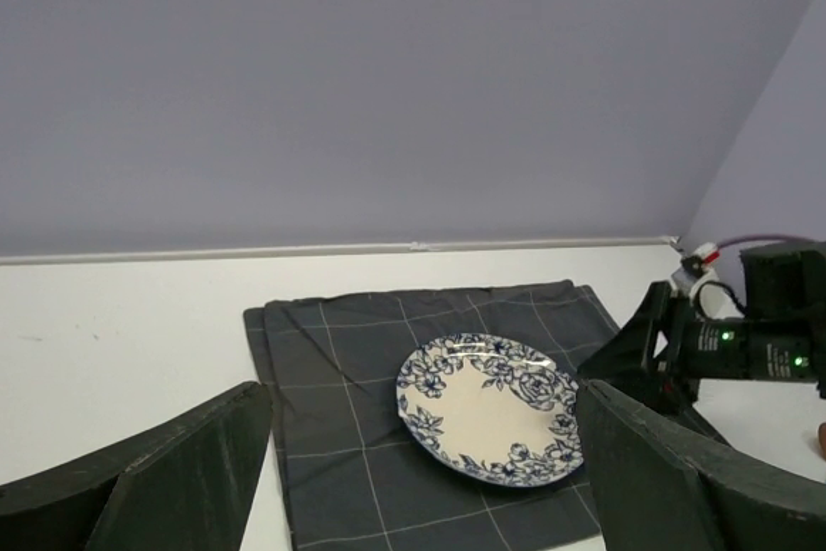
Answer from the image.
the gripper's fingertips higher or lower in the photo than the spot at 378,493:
higher
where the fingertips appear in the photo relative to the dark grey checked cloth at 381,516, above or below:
above
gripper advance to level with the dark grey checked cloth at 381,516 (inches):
3.6
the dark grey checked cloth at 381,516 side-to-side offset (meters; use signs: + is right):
-0.049
